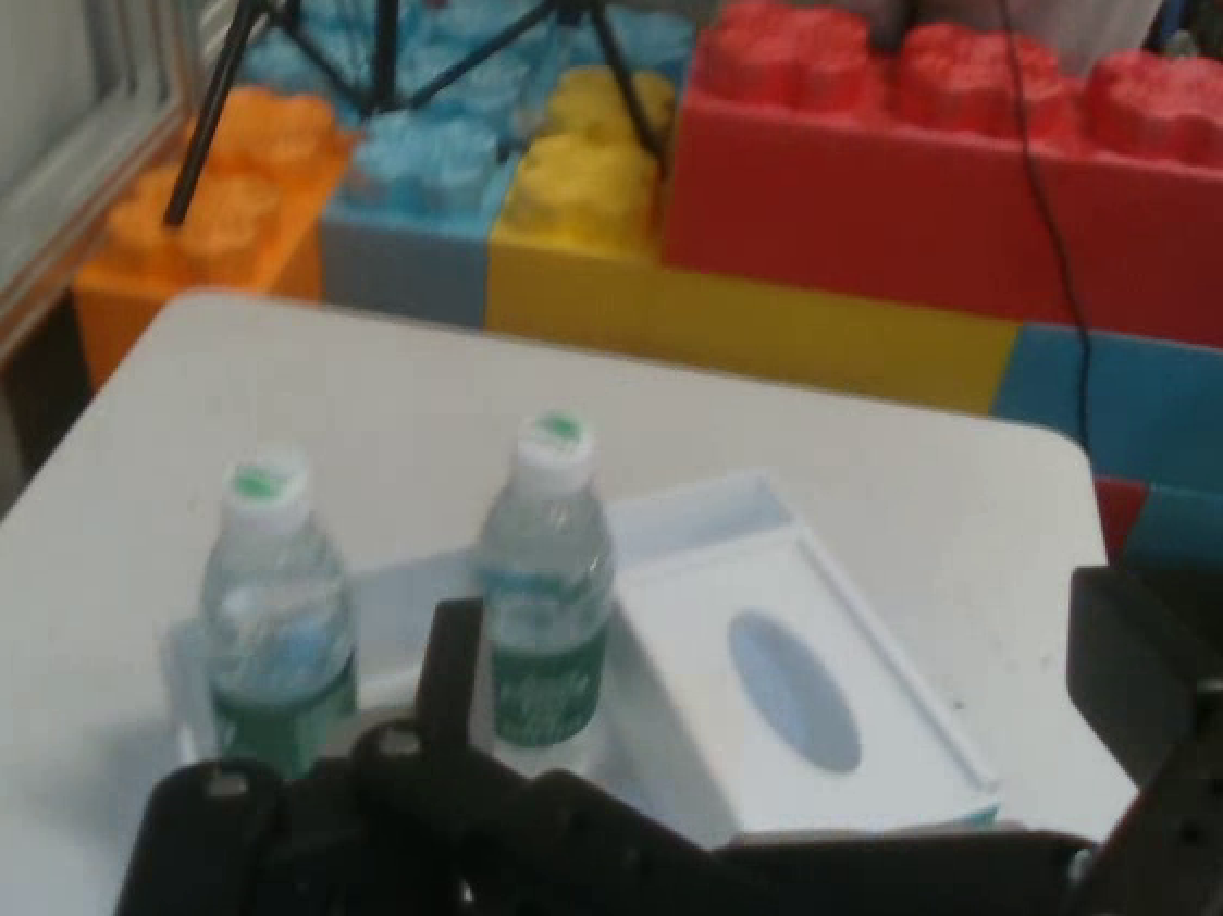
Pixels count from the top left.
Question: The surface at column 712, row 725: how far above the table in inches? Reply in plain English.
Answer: Measured up from the table, the surface at column 712, row 725 is at 3.0 inches.

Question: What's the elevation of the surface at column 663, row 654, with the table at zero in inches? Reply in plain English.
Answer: Relative to the table, the height of the surface at column 663, row 654 is 3.0 inches.

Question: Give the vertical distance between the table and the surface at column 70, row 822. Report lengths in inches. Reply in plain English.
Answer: Relative to the table, the height of the surface at column 70, row 822 is 0.0 inches.

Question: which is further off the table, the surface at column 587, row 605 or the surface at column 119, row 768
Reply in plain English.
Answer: The one that's higher is the surface at column 587, row 605.

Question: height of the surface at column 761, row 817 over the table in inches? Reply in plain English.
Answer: Measured up from the table, the surface at column 761, row 817 is at 3.0 inches.

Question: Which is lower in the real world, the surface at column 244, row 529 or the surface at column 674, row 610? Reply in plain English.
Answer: Of the surface at column 244, row 529 and the surface at column 674, row 610, the surface at column 674, row 610 is lower.

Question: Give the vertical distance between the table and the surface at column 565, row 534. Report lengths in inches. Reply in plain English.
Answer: The surface at column 565, row 534 is 6.0 inches above the table.

